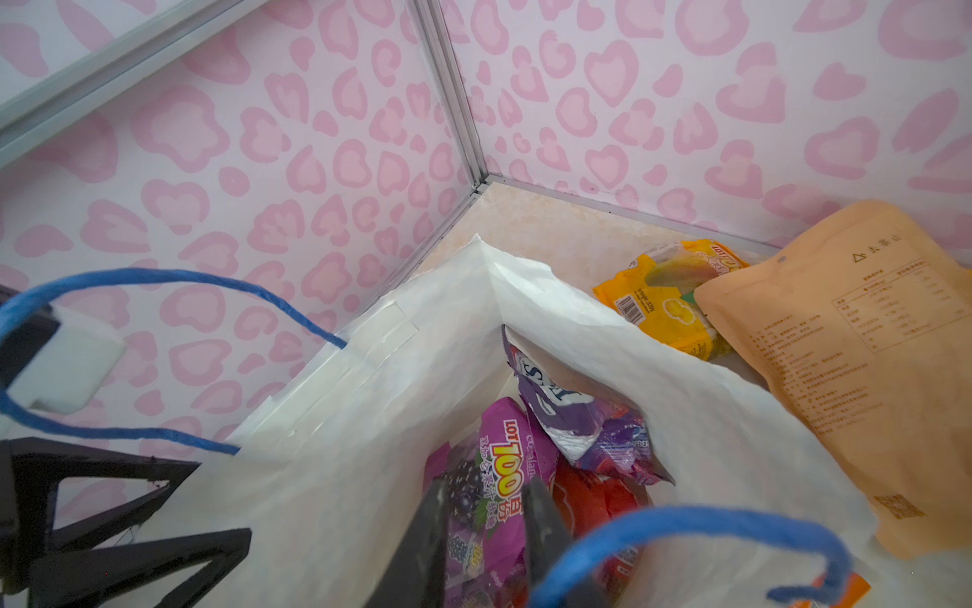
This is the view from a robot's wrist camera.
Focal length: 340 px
(1) Given the purple packet @ (599, 433), is the tan pouch @ (848, 317) left or right of it in the image?
a) right
b) left
Solution: a
(2) To reach the purple packet @ (599, 433), which vertical direction in the picture must the tan pouch @ (848, 317) travel?
a) up
b) down
Solution: b
(3) Would the fingertips go beyond being level with the tan pouch @ (848, 317) if the gripper moved 10cm the way it points?
a) Yes
b) No
Solution: b
